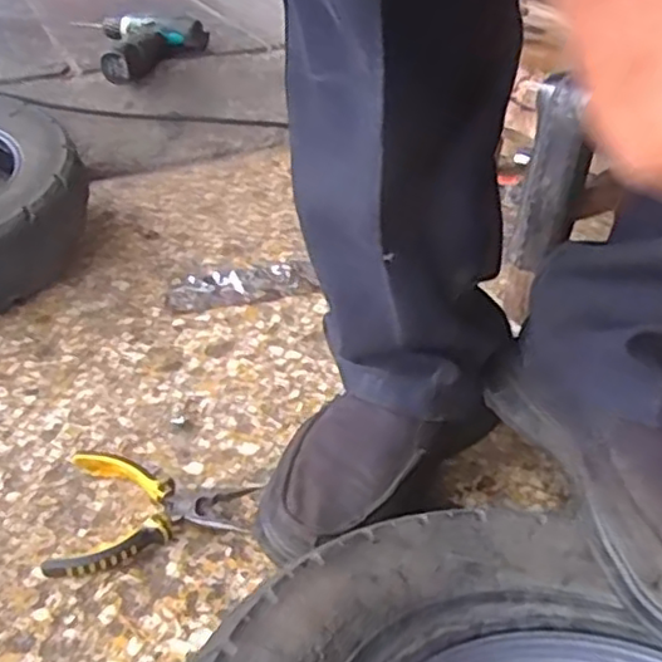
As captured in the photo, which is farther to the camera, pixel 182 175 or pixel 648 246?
pixel 182 175

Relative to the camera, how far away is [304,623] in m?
0.36

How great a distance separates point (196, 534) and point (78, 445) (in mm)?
141

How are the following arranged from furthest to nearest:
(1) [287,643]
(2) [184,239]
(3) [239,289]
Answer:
(2) [184,239] > (3) [239,289] > (1) [287,643]

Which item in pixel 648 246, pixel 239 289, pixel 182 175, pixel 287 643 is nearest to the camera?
pixel 287 643

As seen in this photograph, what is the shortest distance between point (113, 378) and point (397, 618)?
1.282ft

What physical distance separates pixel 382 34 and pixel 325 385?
37.1 centimetres

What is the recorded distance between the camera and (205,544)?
530mm

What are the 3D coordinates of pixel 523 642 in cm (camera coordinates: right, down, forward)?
(9.6, 15.9, 40.2)

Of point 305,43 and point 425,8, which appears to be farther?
point 305,43

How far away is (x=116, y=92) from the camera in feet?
3.54

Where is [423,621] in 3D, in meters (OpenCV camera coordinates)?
(0.044, 0.143, 0.381)

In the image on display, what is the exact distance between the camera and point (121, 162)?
1034 millimetres

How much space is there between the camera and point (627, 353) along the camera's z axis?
425 millimetres

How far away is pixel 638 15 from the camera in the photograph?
0.21 meters

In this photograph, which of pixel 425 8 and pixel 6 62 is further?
pixel 6 62

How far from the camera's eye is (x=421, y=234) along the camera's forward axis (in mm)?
448

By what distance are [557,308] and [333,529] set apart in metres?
0.20

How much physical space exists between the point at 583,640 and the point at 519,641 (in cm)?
3.2

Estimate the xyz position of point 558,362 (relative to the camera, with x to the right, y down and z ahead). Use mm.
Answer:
(132, 19, 465)

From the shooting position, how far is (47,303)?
77.2 centimetres

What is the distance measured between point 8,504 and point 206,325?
10.51 inches

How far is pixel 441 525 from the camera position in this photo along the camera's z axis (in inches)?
16.91
